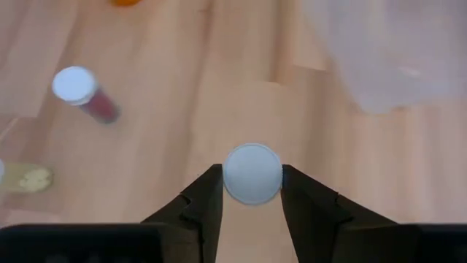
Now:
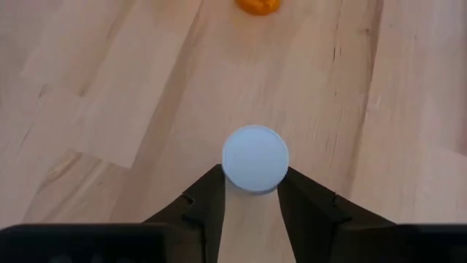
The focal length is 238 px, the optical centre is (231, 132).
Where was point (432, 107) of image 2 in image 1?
[249, 56]
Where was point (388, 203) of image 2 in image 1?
[217, 119]
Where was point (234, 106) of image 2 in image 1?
[108, 70]
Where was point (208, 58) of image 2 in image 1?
[88, 40]
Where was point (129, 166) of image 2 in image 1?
[36, 116]
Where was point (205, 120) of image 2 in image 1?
hidden
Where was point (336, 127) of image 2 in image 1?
[181, 76]
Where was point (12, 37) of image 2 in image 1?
out of view
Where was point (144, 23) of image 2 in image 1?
[38, 21]
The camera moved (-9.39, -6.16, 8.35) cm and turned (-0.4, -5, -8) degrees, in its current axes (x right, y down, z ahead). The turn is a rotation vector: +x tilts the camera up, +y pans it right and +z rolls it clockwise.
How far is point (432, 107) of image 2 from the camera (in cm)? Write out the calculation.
Match in image 1: (249, 56)
Lens distortion: small
With the camera's turn undone = (249, 56) rotated by (0.4, 5, 8) degrees = (281, 58)
Disparity in x = 281 - 432 = -151 px
Pixels from centre = 281 - 231 = 50 px
Depth = (focal length * move right - pixels from centre * move ahead) / disparity = (238 * (-9.39) - 50 * 8.35) / (-151) = (-2234.82 - 417.5) / (-151) = -2652.32 / (-151) = 17.6 cm
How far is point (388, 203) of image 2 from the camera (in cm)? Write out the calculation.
Match in image 1: (217, 119)
Lens distortion: small
With the camera's turn undone = (217, 119) rotated by (0.4, 5, 8) degrees = (240, 117)
Disparity in x = 240 - 388 = -148 px
Pixels from centre = 240 - 231 = 9 px
Depth = (focal length * move right - pixels from centre * move ahead) / disparity = (238 * (-9.39) - 9 * 8.35) / (-148) = (-2234.82 - 75.15) / (-148) = -2309.97 / (-148) = 15.6 cm
